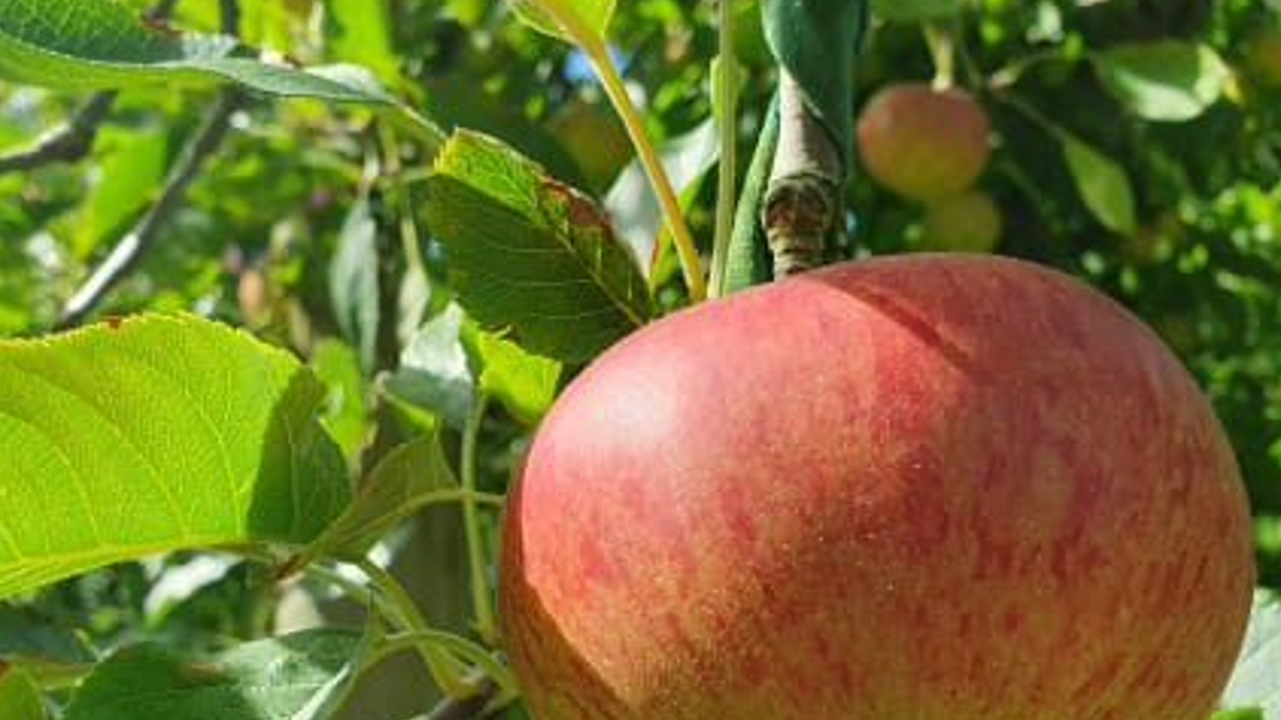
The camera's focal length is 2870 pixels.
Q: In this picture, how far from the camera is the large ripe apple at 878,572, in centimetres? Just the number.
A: 30.8
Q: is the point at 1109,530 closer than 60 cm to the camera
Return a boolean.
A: true
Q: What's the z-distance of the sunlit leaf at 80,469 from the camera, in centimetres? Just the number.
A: 34.2
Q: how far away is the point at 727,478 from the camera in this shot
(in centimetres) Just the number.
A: 31.3
